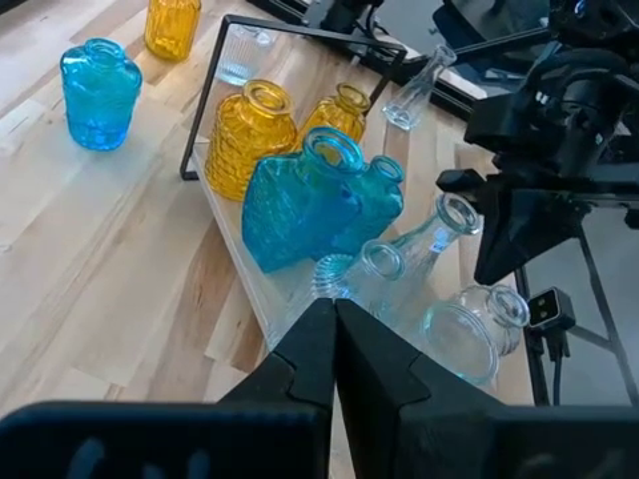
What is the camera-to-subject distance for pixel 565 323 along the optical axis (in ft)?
1.714

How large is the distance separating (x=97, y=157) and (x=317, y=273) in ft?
0.929

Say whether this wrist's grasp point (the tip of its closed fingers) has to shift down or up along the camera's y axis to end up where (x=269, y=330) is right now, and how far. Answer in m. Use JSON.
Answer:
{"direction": "down", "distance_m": 0.054}

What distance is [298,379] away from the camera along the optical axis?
6.4 centimetres

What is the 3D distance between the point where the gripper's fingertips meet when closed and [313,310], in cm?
1.6

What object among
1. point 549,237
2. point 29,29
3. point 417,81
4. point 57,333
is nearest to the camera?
point 57,333

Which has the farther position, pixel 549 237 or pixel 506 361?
pixel 506 361

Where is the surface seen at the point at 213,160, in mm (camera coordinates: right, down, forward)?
(-97, -72, 388)

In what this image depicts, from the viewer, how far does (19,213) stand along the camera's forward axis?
0.354m

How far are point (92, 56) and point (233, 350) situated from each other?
287mm

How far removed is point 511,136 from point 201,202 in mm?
295

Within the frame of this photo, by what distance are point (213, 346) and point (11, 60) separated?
14.94 inches

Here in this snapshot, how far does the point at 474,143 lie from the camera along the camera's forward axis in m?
0.351

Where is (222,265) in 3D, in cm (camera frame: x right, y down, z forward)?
(-9.4, 2.5, 41.5)

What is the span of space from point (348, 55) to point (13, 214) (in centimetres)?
62.0

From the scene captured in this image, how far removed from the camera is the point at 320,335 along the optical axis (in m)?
0.081

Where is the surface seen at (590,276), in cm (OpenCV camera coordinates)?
(154.0, 21.0, 251.5)

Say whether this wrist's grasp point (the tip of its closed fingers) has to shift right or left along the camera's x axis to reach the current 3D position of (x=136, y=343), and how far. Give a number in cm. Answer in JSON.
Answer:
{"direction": "left", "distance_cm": 15.1}

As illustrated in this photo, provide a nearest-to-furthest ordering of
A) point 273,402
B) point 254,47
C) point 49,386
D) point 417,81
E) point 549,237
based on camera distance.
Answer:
point 273,402
point 49,386
point 549,237
point 254,47
point 417,81

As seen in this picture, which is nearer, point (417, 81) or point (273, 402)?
point (273, 402)

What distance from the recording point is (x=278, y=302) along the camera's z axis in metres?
0.365

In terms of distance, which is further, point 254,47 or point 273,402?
point 254,47

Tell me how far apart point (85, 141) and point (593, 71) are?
44.7cm

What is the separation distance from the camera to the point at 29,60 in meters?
0.454

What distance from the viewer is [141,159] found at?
0.446 metres

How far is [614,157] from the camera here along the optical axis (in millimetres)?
343

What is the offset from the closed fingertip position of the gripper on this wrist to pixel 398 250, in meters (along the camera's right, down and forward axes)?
(0.045, -0.013, 0.168)
